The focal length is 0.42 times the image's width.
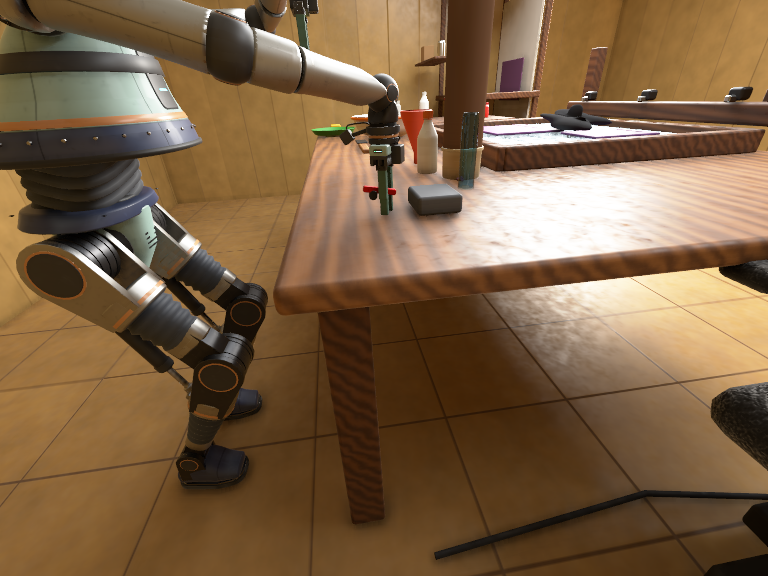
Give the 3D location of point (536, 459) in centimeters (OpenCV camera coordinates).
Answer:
(46.5, 52.2, 104.6)

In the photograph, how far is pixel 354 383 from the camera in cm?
66.6

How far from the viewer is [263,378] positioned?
1406 millimetres

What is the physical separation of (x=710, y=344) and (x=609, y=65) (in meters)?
3.92

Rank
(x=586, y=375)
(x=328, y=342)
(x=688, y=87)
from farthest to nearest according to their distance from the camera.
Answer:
1. (x=688, y=87)
2. (x=586, y=375)
3. (x=328, y=342)

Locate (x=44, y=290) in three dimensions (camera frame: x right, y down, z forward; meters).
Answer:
(-0.654, 0.005, 0.661)

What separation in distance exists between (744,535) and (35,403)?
90.87 inches

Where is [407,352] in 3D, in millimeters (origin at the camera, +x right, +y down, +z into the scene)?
(103, 283, 1509)

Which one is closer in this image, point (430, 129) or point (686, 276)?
point (430, 129)

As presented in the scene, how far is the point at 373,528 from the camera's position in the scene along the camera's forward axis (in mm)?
898

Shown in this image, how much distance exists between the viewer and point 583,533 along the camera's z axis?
867 millimetres

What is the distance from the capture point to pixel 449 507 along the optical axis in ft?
3.07

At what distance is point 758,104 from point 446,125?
1.17 m

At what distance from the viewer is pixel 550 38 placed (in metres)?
3.75

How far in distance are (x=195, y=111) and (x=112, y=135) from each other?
3748 millimetres

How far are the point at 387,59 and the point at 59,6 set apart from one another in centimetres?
385.0

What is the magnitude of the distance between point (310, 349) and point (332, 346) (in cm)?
98.6

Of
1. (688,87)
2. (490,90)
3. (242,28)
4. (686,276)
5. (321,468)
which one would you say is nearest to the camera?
(242,28)

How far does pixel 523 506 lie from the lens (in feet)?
3.05

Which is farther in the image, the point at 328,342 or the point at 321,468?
the point at 321,468

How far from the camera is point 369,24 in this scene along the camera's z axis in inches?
136.45

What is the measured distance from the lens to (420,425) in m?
1.17

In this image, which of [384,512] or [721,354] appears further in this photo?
[721,354]
